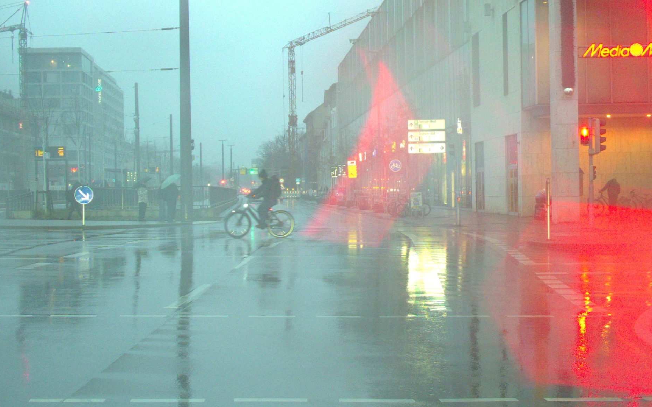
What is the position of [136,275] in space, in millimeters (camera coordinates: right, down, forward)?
(-6255, 2370, 39549)

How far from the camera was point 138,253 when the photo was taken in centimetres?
3982

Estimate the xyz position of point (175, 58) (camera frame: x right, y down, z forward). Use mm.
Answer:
(-4932, -4731, 39295)

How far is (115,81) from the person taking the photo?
1547 inches

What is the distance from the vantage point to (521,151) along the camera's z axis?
5632 cm

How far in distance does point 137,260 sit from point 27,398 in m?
31.8

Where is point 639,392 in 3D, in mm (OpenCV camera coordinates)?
(2241, 1342, 8555)

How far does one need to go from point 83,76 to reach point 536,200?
20982mm

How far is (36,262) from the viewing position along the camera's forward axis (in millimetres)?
39000

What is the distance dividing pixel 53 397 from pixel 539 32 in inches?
1708

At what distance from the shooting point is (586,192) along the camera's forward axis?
45.0 meters

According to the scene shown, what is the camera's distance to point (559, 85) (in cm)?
4836

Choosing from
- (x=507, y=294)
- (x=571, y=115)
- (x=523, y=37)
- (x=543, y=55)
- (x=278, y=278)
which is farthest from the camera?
(x=507, y=294)

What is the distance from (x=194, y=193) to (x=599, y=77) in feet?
55.7

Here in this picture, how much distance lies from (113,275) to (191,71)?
989cm

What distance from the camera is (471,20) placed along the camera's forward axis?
66.4m

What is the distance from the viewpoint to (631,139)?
2007 inches

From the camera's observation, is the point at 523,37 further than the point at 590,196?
Yes

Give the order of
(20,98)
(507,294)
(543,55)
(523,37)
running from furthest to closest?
(507,294)
(523,37)
(543,55)
(20,98)

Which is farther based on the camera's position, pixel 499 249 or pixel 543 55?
pixel 499 249

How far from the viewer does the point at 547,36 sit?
4830cm

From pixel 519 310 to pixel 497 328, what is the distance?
1358 mm

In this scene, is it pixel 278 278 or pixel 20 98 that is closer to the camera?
pixel 278 278
